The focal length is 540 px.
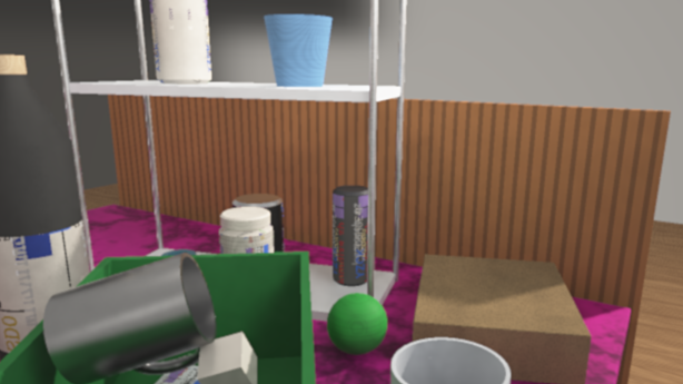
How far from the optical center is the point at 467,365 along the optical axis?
415 millimetres

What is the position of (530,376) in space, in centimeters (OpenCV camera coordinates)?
(19.1, 18.7, 52.8)

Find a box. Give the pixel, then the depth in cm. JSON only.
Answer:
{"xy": [506, 314], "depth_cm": 55.4}

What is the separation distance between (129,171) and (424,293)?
33.67 inches

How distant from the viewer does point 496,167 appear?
0.78 metres

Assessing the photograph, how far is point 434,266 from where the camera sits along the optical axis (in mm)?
693

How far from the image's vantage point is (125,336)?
14.20 inches

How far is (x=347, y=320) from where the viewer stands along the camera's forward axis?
559 millimetres

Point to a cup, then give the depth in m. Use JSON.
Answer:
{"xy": [298, 48], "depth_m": 0.642}

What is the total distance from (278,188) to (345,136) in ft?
0.59

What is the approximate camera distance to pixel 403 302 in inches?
28.35

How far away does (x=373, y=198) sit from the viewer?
0.61 meters

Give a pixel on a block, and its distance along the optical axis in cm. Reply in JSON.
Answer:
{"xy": [228, 368], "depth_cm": 37.5}

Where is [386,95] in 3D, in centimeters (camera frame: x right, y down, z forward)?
(5.5, -11.6, 65.3)

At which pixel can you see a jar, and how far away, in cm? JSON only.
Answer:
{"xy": [180, 31], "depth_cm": 69.2}

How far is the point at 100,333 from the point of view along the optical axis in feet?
1.18
